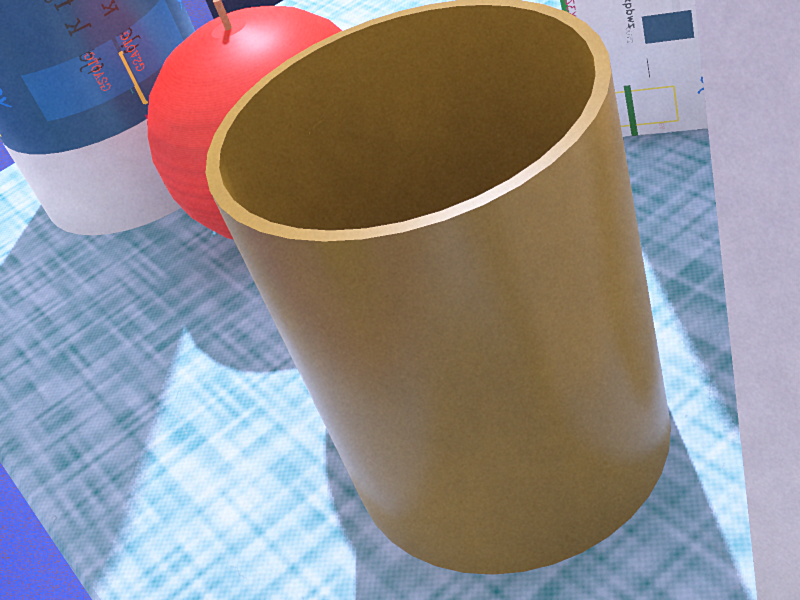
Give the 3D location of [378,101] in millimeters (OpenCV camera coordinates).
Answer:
(-5, -49, 260)

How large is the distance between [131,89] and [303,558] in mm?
196

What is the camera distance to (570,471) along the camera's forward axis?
0.23m

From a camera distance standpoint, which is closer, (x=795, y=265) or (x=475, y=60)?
(x=795, y=265)

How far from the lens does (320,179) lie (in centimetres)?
26.2

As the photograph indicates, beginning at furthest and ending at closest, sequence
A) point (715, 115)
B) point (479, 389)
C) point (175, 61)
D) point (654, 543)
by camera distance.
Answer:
point (175, 61) → point (654, 543) → point (479, 389) → point (715, 115)

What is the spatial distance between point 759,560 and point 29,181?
0.32 meters

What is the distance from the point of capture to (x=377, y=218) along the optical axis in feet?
0.91

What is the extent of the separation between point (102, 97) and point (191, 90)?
0.214ft

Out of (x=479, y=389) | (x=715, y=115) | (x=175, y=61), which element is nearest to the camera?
(x=715, y=115)

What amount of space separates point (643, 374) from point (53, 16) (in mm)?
240

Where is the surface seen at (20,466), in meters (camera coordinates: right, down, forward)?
(-0.119, 0.052, 0.331)

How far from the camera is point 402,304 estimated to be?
19.6cm

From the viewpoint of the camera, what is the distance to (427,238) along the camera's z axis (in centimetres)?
18.6

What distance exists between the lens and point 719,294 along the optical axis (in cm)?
30.2

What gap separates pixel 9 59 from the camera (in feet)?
1.21

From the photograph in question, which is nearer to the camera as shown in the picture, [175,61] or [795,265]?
[795,265]

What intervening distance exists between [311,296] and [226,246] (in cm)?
19.3

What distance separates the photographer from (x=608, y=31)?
34.1cm

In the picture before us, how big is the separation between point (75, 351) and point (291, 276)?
0.626 feet

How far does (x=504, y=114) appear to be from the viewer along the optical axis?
0.26 m

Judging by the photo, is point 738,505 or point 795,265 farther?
point 738,505

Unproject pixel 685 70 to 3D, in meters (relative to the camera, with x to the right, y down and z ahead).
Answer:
(0.093, -0.075, 0.344)
